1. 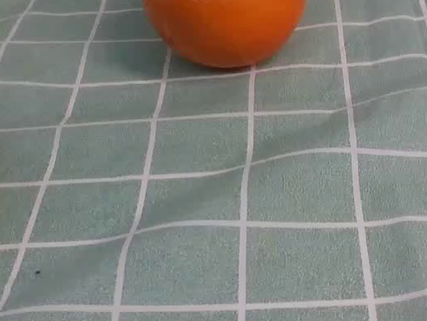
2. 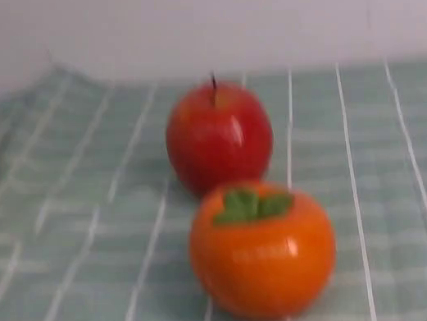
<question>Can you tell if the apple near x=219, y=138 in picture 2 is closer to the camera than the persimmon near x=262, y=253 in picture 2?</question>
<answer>nope</answer>
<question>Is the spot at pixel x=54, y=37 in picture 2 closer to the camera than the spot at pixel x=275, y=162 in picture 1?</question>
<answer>nope</answer>
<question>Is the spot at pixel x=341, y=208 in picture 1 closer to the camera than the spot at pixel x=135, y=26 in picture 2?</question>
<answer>yep</answer>
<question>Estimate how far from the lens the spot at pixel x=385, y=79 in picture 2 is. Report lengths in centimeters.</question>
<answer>~73.0 cm</answer>
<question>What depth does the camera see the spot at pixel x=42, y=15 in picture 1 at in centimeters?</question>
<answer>~46.8 cm</answer>
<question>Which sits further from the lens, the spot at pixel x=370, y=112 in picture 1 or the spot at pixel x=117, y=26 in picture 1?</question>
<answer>the spot at pixel x=117, y=26 in picture 1</answer>
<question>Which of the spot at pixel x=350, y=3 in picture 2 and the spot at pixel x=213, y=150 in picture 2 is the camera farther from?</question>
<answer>the spot at pixel x=350, y=3 in picture 2</answer>
